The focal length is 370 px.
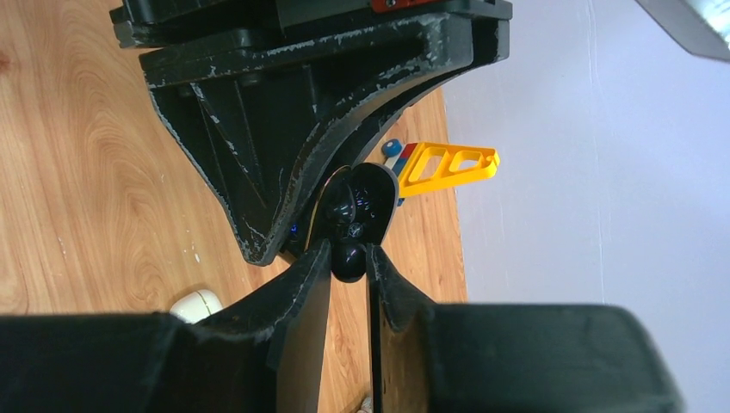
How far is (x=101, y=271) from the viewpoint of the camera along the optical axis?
0.289 meters

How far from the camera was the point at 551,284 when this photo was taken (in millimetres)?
623

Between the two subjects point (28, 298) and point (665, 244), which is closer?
point (28, 298)

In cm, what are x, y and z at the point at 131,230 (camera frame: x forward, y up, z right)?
(30.5, -2.1, -19.1)

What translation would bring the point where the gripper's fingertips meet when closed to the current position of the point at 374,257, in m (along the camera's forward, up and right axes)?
(-0.029, 0.001, 0.010)

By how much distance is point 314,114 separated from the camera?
0.101 m

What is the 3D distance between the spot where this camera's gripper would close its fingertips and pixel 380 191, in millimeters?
27

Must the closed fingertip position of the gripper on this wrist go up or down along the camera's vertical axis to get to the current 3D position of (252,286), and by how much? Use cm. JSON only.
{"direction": "down", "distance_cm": 6.8}

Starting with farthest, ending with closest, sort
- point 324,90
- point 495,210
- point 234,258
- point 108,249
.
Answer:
point 495,210 > point 234,258 > point 108,249 > point 324,90

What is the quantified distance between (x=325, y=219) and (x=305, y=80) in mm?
58

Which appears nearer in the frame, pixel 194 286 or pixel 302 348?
pixel 302 348

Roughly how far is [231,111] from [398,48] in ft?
0.201

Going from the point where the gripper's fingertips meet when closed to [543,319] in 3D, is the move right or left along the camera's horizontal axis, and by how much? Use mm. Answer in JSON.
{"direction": "right", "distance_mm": 23}

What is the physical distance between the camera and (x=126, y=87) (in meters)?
0.302

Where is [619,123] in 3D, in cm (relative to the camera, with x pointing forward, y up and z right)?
(50.9, 11.3, 35.9)

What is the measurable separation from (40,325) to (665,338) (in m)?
0.711

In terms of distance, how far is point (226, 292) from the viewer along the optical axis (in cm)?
36.6

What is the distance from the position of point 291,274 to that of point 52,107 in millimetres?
278

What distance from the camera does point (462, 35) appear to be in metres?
0.080

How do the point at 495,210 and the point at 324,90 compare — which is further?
the point at 495,210

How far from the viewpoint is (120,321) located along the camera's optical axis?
0.033 m

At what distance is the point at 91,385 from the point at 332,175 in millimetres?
112

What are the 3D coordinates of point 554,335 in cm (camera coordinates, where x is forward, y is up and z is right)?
(3.3, -1.2, 1.7)

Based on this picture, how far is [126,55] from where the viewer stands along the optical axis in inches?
11.91

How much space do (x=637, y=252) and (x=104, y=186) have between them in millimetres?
655

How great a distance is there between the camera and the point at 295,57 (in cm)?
8.6

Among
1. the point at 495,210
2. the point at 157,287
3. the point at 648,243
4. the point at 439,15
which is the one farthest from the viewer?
the point at 495,210
